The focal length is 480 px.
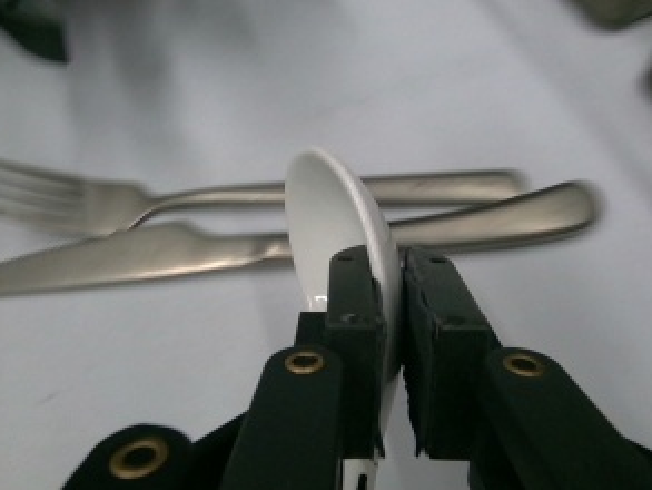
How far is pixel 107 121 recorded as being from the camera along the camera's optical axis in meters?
0.196

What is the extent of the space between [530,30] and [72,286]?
0.200 meters

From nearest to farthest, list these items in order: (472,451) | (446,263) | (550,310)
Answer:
(472,451), (446,263), (550,310)

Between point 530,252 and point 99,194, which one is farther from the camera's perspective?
point 99,194

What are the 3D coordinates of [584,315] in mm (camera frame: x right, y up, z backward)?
(76, -21, -140)

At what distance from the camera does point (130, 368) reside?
0.482 ft

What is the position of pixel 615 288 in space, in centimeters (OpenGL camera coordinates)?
(8.8, -1.3, -14.3)

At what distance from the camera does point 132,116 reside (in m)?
0.196

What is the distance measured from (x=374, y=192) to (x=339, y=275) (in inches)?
3.04

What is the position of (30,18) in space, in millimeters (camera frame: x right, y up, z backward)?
(-79, 60, -131)

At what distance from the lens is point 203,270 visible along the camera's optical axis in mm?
160

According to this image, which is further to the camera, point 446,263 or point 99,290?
point 99,290

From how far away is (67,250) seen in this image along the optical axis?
0.166 m

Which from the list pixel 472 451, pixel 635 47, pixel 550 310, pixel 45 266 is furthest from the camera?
pixel 635 47

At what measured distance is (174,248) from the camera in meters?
0.163

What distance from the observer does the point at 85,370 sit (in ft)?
0.486

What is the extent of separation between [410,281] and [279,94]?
127mm

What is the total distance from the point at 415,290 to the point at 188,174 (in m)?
0.119

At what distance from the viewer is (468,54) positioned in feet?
0.638

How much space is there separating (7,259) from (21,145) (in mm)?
52

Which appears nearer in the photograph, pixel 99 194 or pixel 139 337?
pixel 139 337

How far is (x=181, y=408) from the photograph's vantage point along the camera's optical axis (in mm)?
140

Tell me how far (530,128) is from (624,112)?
0.114 ft
